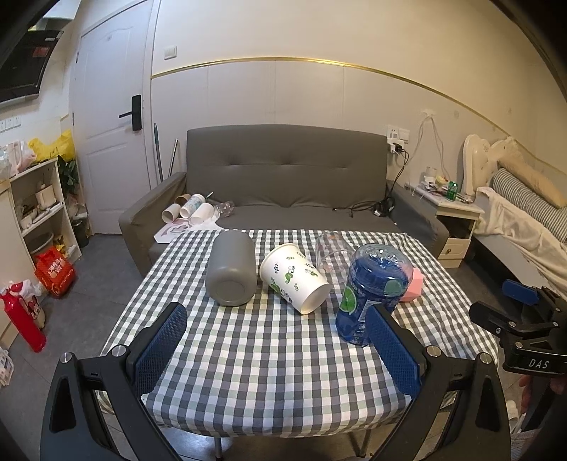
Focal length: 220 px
> Judging by the image, how wide do you think the white paper cup seen at (296, 276) is? Answer in cm. No need to be exact. Use a full sentence.
The white paper cup seen at (296, 276) is roughly 6 centimeters across.
> In this image, which is closer: the grey cup seen at (232, 271) or the grey sofa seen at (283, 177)? Use a full sentence.
In the comparison between the grey cup seen at (232, 271) and the grey sofa, the closer to the camera is the grey cup.
> For the log: distance between the white paper cup seen at (296, 276) and the grey cup seen at (232, 271)? Answer in cm. No need to be exact. Use a full sentence.
The real-world distance between the white paper cup seen at (296, 276) and the grey cup seen at (232, 271) is approximately 8 centimeters.
> So how far away from us is the checked tablecloth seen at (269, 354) in this picture? Answer in cm. No need to be exact. Use a full sentence.
The z-distance from the camera to the checked tablecloth is 23 centimeters.
> Does the width of the grey cup seen at (232, 271) exceed 10 centimeters? Reply YES or NO.
NO.
> How long is the white paper cup seen at (296, 276), measured along its longest visible side? Answer in cm. No need to be exact. Use a full sentence.
In real life, the white paper cup seen at (296, 276) is about 10 centimeters long.
